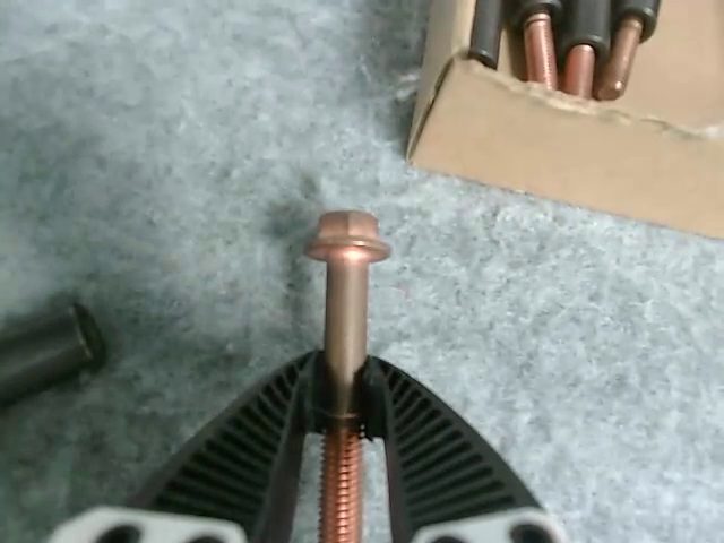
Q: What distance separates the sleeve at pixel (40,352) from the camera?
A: 114 millimetres
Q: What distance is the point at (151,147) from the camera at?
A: 148 millimetres
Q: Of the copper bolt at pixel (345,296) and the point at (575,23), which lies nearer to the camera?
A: the copper bolt at pixel (345,296)
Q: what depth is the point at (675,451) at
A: 144 millimetres
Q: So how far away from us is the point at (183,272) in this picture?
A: 138 millimetres
